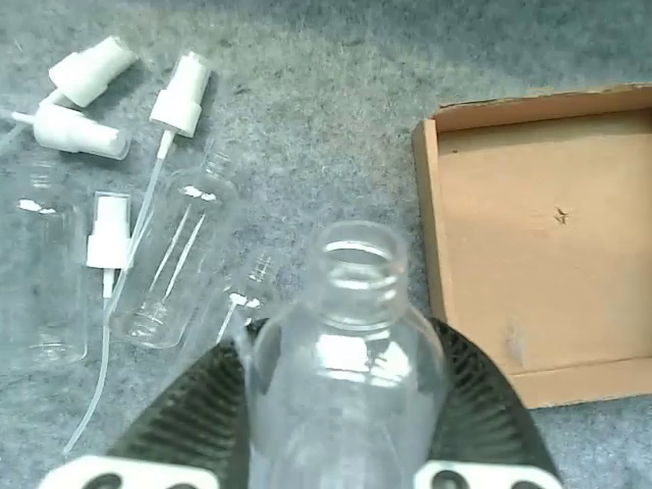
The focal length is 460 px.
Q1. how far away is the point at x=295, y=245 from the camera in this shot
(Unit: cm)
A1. 26.3 centimeters

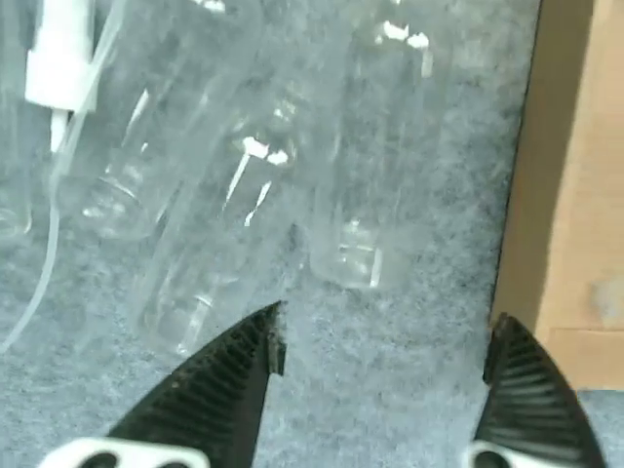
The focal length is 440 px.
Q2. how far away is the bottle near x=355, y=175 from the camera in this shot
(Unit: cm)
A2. 18.3 centimeters

